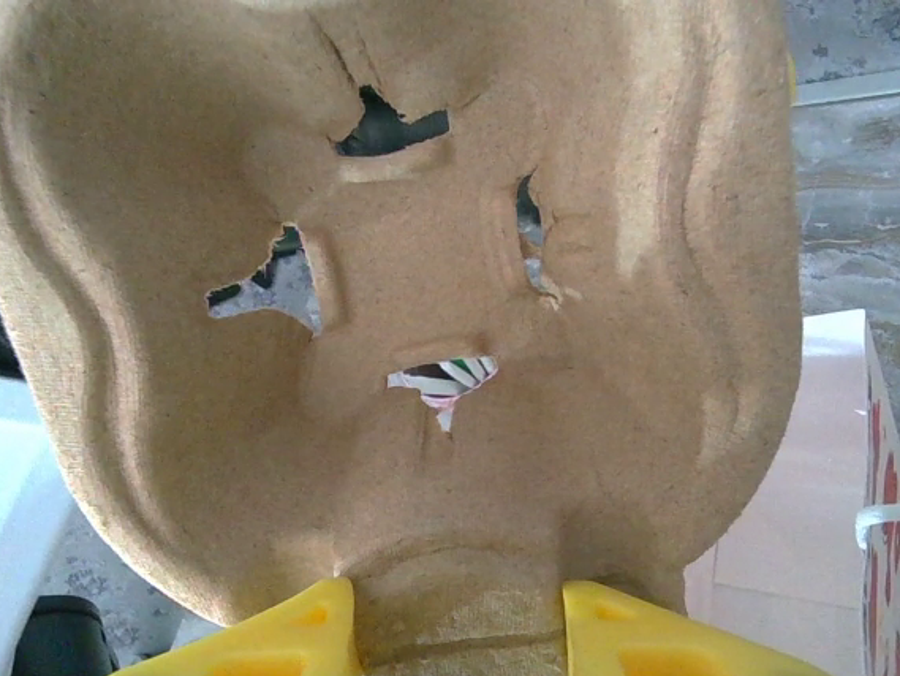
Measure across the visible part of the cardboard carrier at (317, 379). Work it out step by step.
Physical size ≈ 10.3 cm
Edge pixels: (29, 379), (797, 379)
Size in pixels = 797 - 29 = 768 px
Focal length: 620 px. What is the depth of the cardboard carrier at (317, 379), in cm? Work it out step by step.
Distance from the camera = focal length × physical size / size in pixels = 620 × 10.3 / 768 = 8.3 cm
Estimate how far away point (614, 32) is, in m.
0.08
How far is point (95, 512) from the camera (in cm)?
8.9
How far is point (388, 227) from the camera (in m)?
0.11
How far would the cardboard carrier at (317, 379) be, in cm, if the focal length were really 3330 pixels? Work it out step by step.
Distance from the camera = focal length × physical size / size in pixels = 3330 × 10.3 / 768 = 44.7 cm
